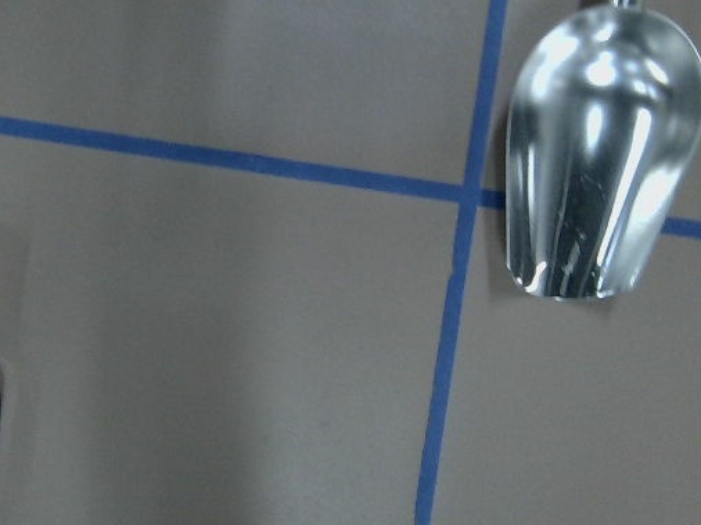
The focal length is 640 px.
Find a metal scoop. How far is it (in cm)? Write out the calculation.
Location: (608, 99)
Edge pixels: (534, 294), (647, 11)
Span in the image = √((647 - 534)² + (294 - 11)²) = 305 px
True span ≈ 15.3 cm
Distance from the camera = focal length · true span / span in the image = 640 · 15.3 / 305 = 32.1 cm
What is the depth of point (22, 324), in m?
0.357
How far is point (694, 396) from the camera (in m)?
0.363
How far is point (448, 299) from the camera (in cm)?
35.9
